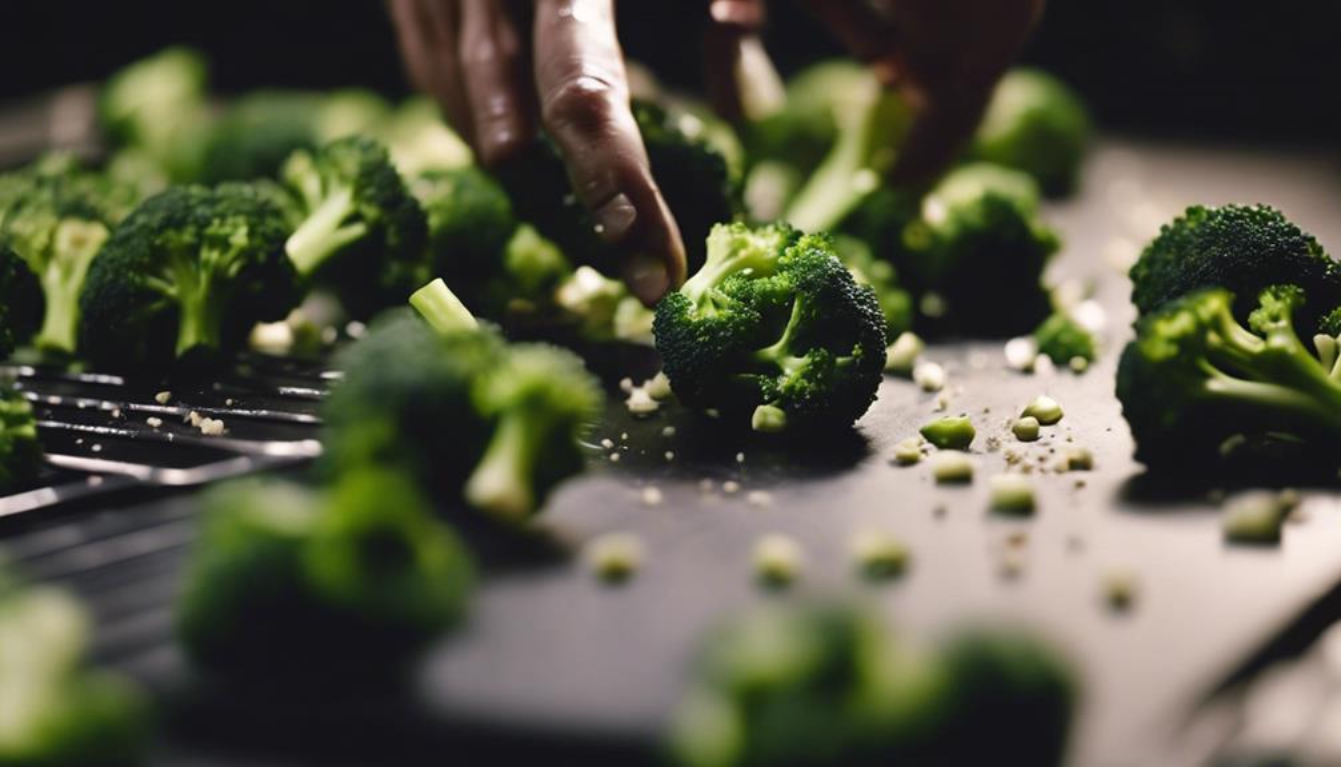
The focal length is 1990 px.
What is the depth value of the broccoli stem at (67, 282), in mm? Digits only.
558
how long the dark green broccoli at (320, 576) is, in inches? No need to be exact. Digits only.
2
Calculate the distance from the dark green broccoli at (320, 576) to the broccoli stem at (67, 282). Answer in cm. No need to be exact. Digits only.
21
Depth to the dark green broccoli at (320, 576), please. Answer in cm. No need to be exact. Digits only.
38
